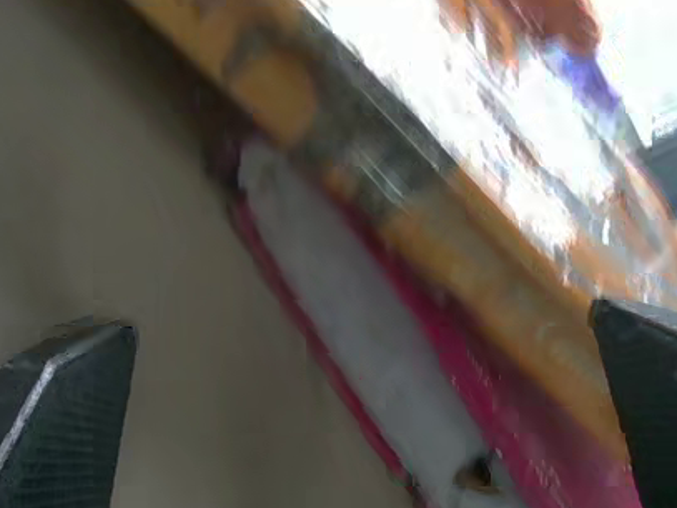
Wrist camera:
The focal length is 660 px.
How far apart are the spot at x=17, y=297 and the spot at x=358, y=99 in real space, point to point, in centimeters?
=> 6.1 centimeters
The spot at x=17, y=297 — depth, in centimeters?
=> 9.3 centimeters
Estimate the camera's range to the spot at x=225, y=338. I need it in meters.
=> 0.134 meters
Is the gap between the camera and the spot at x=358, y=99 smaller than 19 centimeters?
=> Yes
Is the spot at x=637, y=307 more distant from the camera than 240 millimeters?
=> No
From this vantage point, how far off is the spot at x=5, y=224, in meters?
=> 0.096 meters
